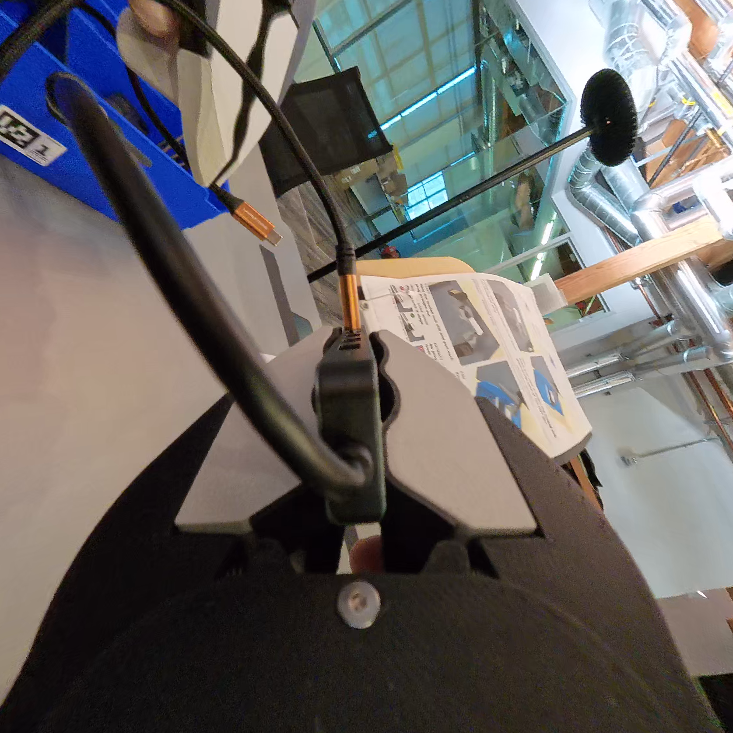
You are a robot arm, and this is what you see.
Input: At what distance from the camera does the spot at pixel (671, 116) appear? Answer in meters. Roughly is fine.
Output: 3.01 metres
Input: At what distance from the camera does the spot at pixel (352, 518) appear? Answer in meters. Roughly is fine.
Output: 0.06 metres
Input: At what distance from the camera does the spot at pixel (193, 146) appear? Answer in meters. Roughly is fine.
Output: 0.17 metres
